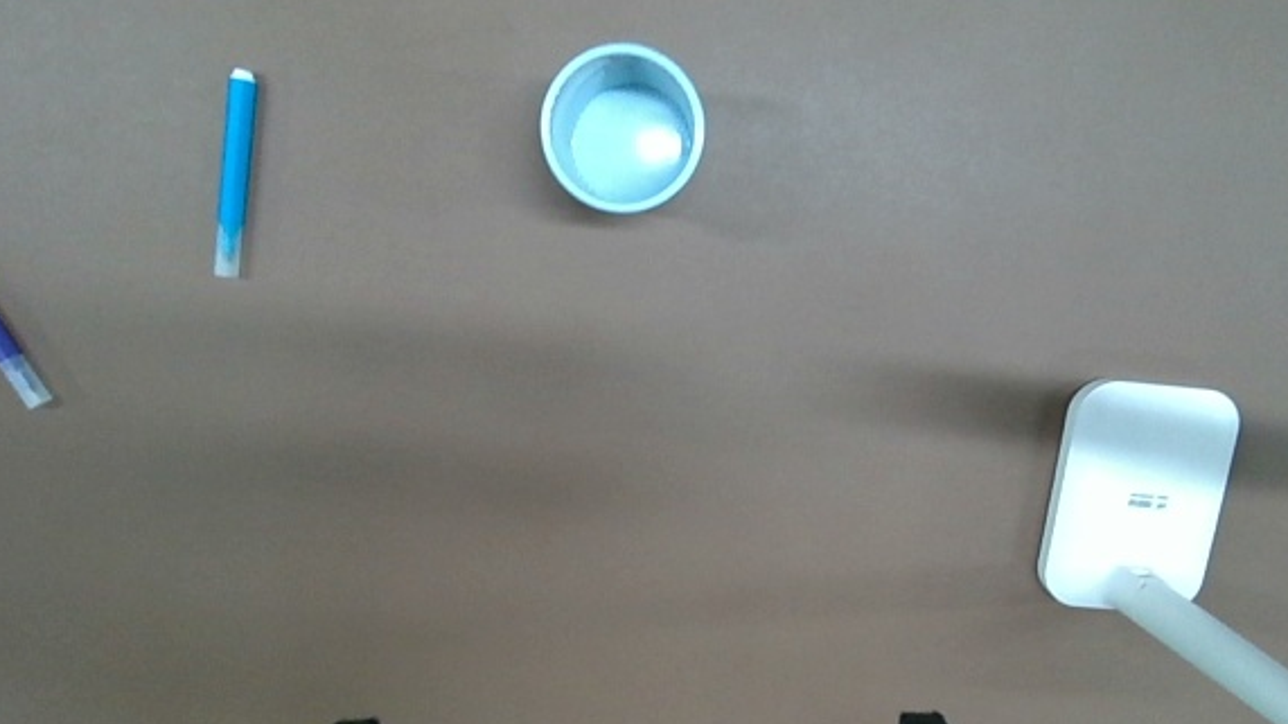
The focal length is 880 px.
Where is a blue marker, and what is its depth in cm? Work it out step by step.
Location: (240, 82)
Edges: (228, 277), (244, 70)
Size in pixels = sqrt((244 - 228)^2 + (277 - 70)^2) = 208 px
Physical size: about 13.2 cm
Depth = focal length * physical size / size in pixels = 880 * 13.2 / 208 = 55.8 cm
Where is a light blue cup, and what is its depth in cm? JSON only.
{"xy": [621, 116], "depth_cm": 56.5}
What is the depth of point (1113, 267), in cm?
60.0
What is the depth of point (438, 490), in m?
0.62
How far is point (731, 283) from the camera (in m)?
0.59
